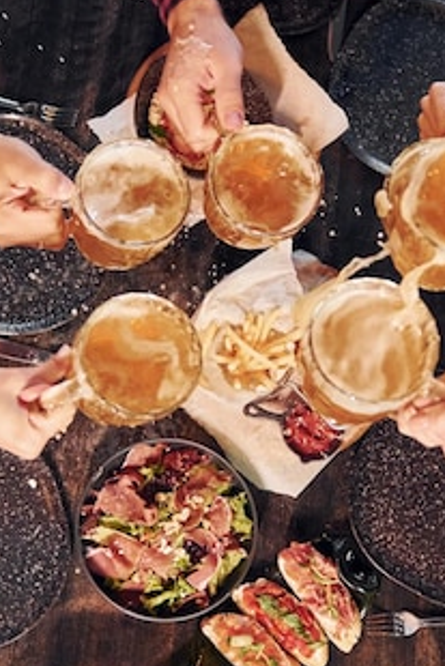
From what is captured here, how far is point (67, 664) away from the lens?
194 cm

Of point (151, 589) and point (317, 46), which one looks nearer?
point (151, 589)

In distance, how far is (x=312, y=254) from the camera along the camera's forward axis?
85.3 inches

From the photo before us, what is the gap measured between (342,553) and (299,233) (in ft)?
1.87

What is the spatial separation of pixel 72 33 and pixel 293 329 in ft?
2.30

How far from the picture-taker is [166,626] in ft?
6.47

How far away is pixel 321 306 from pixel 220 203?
0.25 meters

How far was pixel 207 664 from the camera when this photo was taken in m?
1.95

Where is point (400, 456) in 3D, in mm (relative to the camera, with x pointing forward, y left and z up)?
(2074, -305, -211)

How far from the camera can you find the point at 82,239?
1.91 m

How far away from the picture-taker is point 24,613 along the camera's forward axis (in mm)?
1923

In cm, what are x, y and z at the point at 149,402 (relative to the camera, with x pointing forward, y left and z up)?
(175, 10, -10)

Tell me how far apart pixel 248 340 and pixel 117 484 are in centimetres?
31

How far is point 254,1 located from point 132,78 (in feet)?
0.89

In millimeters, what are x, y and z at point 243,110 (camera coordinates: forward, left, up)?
(2048, -36, 373)

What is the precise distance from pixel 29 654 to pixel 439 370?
2.77 feet

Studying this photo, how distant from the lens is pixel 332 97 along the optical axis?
7.30ft

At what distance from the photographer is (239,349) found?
6.54ft

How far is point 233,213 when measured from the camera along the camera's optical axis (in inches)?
75.4

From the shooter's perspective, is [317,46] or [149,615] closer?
[149,615]
